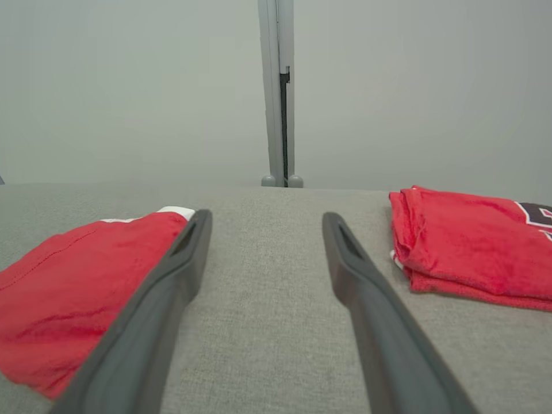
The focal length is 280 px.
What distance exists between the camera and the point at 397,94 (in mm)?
600

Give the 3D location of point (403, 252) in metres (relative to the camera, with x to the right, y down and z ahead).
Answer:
(0.117, 0.041, 0.261)

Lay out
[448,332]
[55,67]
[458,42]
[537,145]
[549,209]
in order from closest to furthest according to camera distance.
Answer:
1. [448,332]
2. [549,209]
3. [458,42]
4. [537,145]
5. [55,67]

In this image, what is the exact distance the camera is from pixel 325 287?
25.7 cm

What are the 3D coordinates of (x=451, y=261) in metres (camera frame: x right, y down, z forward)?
(0.154, 0.048, 0.249)

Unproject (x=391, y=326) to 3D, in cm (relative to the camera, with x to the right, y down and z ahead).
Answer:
(2.7, 2.8, 6.7)

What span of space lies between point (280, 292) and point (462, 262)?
16.2 centimetres

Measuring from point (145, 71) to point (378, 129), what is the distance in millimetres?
558

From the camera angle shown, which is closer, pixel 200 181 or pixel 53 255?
pixel 53 255

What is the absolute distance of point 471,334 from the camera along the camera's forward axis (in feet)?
0.701

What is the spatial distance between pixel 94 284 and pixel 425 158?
2.264 ft

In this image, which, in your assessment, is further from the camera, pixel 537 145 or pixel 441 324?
pixel 537 145

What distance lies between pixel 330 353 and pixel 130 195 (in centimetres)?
37.8

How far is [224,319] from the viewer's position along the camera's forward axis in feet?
0.761

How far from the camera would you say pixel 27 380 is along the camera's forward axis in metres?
0.160

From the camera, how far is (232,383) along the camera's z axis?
0.625 feet

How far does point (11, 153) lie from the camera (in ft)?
2.817

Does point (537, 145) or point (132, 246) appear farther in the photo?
point (537, 145)

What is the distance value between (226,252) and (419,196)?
0.764 feet

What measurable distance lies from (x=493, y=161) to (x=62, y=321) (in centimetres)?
80.6

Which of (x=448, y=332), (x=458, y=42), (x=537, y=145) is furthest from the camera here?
(x=537, y=145)

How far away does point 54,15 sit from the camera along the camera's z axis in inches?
24.08

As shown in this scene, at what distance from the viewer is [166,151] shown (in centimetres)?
75.2
